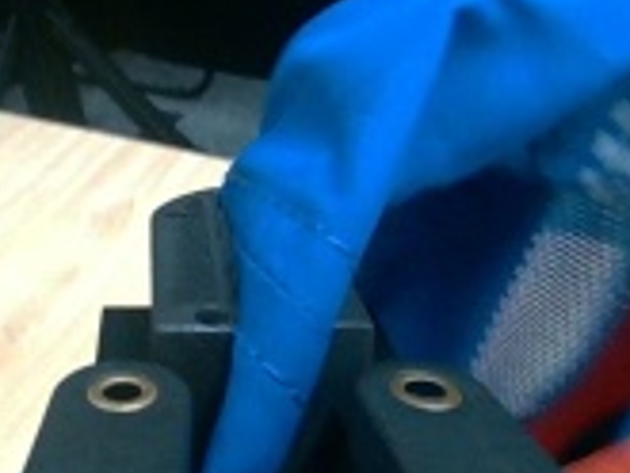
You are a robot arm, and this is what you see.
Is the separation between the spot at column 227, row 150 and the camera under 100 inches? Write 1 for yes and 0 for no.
1

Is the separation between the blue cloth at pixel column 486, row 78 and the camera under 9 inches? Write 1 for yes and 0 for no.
1

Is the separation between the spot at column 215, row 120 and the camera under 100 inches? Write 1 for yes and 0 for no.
1

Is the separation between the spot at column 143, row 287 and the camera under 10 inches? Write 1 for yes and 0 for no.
0

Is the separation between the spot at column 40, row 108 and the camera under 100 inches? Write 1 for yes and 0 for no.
1

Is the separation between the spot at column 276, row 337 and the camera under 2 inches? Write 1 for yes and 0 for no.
0

